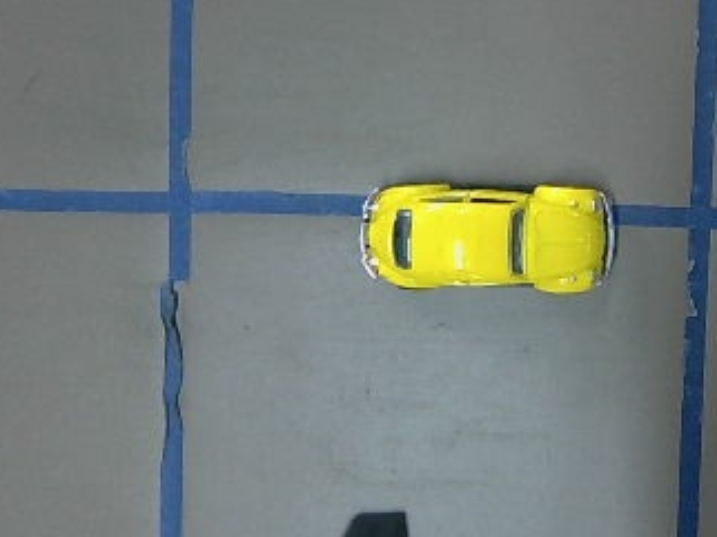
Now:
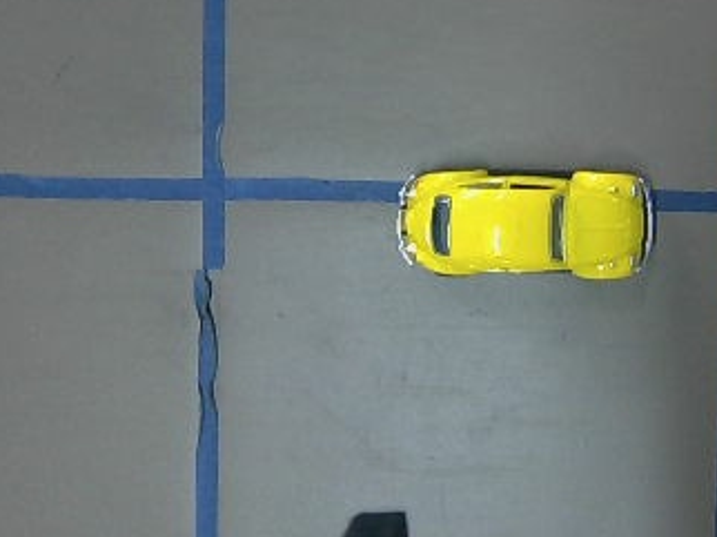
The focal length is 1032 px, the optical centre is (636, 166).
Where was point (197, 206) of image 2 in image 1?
[163, 218]
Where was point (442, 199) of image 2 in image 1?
[403, 213]
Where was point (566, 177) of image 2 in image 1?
[528, 191]
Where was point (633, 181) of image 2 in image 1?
[594, 196]
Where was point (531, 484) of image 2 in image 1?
[493, 497]
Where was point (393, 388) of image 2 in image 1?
[356, 401]
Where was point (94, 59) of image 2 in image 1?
[63, 73]
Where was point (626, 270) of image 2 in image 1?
[587, 284]
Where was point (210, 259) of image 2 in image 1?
[176, 272]
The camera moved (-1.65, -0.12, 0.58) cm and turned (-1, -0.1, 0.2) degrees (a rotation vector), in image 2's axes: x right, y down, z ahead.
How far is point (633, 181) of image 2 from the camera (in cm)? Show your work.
In image 1: (594, 196)
Lens distortion: small
Without the rotation = (594, 196) rotated by (1, 0.1, -0.2) degrees = (596, 178)
Parallax in x = 596 - 633 = -37 px
Pixels from centre = 596 - 636 = -40 px
Depth = (focal length * move right - pixels from centre * move ahead) / parallax = (1032 * (-1.65) - (-40) * 0.58) / (-37) = (-1702.8 - (-23.2)) / (-37) = -1679.6 / (-37) = 45.4 cm
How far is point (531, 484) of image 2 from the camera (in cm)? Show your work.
In image 1: (493, 497)
Lens distortion: small
Without the rotation = (493, 497) rotated by (1, 0.1, -0.2) degrees = (497, 478)
Parallax in x = 497 - 531 = -34 px
Pixels from centre = 497 - 636 = -139 px
Depth = (focal length * move right - pixels from centre * move ahead) / parallax = (1032 * (-1.65) - (-139) * 0.58) / (-34) = (-1702.8 - (-80.62)) / (-34) = -1622.18 / (-34) = 47.7 cm
